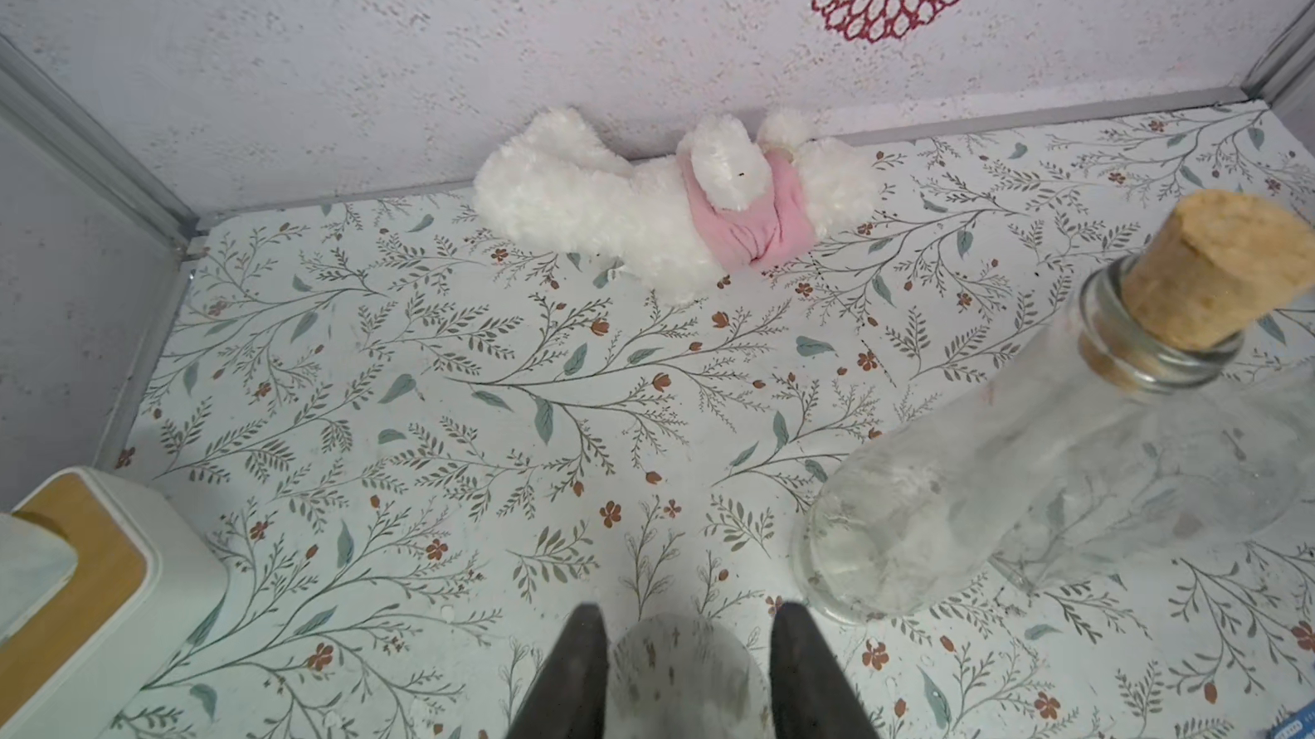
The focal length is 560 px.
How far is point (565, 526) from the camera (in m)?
0.403
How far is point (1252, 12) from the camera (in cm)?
58.2
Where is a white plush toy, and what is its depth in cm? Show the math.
Location: (727, 206)
Opposite edges: (474, 204), (873, 209)
Size in the image = sqrt((873 - 474)**2 + (209 - 204)**2) = 399 px
Actual size ~ 30.2 cm
Distance = focal length * actual size / size in the image = 560 * 30.2 / 399 = 42.4 cm
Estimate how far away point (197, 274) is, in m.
0.522
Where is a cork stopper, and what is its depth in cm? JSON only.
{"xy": [1235, 257], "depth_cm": 9.6}
